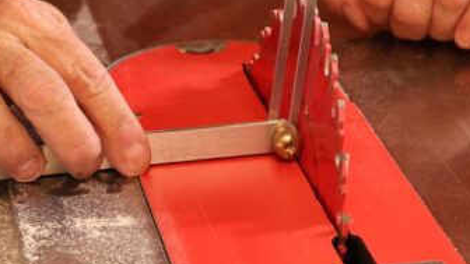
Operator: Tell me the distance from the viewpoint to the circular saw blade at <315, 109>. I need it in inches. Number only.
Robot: 38.4
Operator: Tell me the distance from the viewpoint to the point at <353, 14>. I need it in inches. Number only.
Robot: 45.0
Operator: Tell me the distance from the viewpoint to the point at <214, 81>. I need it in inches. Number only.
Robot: 42.2
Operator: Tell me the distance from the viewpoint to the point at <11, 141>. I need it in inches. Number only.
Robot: 37.6
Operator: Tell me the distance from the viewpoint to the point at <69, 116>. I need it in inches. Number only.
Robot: 37.9
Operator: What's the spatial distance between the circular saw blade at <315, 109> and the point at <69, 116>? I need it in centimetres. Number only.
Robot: 11.9
